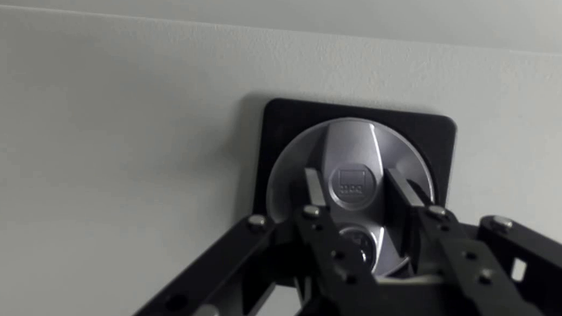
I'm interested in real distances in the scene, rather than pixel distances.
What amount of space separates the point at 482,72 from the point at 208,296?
0.687 ft

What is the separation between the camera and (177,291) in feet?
0.296

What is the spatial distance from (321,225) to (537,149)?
18.1cm

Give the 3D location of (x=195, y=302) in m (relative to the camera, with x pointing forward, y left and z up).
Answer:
(0.087, 0.020, -0.033)

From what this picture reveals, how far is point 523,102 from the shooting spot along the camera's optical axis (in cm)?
22.3

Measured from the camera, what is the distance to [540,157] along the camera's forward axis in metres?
0.225

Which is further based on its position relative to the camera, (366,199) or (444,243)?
(366,199)

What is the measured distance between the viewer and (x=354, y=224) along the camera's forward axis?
6.70 inches

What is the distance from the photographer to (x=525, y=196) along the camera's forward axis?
0.743 ft

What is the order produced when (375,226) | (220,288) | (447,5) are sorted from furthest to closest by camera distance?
(447,5) > (375,226) > (220,288)

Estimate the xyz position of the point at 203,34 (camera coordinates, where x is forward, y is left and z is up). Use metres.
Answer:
(0.212, 0.045, 0.071)

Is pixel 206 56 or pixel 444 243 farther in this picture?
pixel 206 56

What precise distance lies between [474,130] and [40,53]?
25.9 centimetres

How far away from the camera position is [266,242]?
115mm

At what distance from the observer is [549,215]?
8.96 inches

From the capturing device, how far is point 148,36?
21.2 cm

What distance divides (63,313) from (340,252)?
0.688ft

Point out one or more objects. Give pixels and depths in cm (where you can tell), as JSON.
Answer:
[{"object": "black square plate", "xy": [279, 119], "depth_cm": 21.3}, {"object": "silver handle", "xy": [351, 145]}]
